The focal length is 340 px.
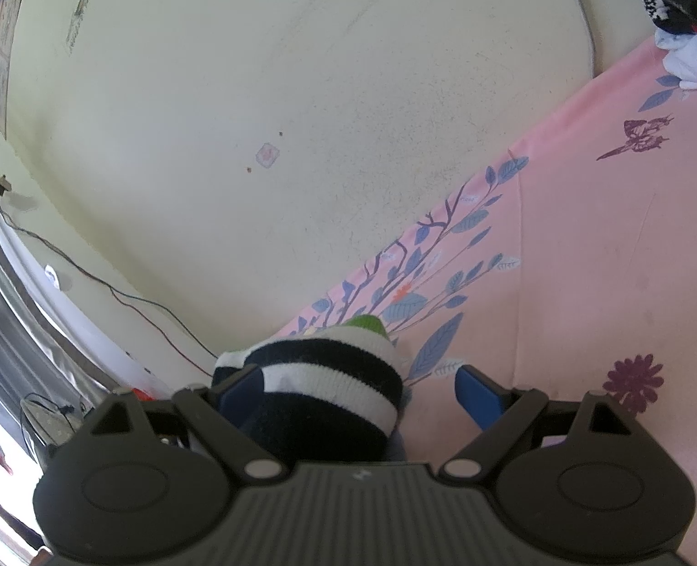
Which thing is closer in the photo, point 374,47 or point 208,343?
point 374,47

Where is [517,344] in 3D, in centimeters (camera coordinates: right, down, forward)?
(9.0, 3.3, 16.4)

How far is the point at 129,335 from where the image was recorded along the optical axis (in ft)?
2.358

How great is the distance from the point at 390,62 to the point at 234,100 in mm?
208

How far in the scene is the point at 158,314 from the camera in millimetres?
767

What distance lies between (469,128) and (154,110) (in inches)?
18.11

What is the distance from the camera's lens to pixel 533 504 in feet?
0.136

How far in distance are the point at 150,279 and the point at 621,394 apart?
33.57 inches

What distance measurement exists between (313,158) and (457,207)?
188mm

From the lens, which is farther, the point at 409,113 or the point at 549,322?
the point at 409,113

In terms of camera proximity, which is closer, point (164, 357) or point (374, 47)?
point (374, 47)

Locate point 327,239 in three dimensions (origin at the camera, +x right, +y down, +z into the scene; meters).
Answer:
(-0.030, -0.063, 0.490)

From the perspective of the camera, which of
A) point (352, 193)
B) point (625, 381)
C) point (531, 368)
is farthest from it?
point (352, 193)

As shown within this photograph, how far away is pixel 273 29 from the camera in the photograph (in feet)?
1.020

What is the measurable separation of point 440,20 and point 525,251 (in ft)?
0.823

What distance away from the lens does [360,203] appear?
0.435m

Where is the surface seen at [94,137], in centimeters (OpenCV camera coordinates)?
(-51.3, -29.2, 49.8)

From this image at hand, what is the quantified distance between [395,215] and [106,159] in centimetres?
57.8

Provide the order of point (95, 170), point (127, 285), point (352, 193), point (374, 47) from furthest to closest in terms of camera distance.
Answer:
point (127, 285), point (95, 170), point (352, 193), point (374, 47)

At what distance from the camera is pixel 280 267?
1.831ft

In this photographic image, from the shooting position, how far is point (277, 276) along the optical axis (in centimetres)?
57.3

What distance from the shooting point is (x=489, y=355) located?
6.97 inches

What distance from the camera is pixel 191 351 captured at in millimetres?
791
